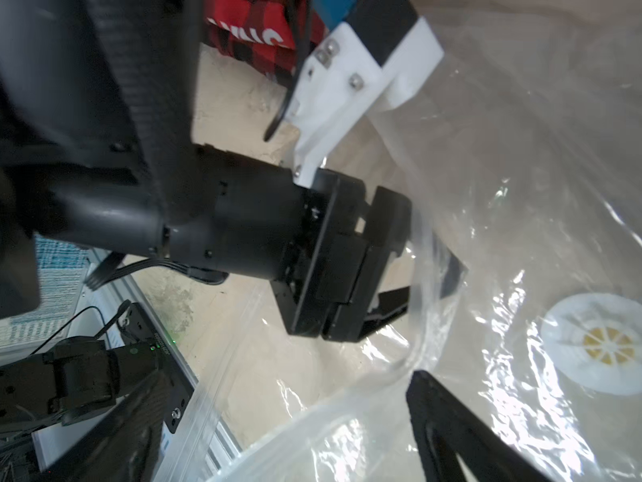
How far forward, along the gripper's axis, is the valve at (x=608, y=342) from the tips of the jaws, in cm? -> 6.1 cm
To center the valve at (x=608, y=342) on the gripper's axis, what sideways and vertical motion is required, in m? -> Right: 0.195 m and down: 0.039 m
